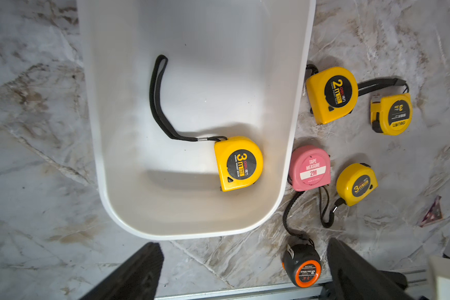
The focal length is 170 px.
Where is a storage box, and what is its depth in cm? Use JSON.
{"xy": [187, 233], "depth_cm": 17.0}
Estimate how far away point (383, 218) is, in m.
0.337
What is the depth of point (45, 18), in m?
0.151
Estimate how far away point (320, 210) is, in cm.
28.9
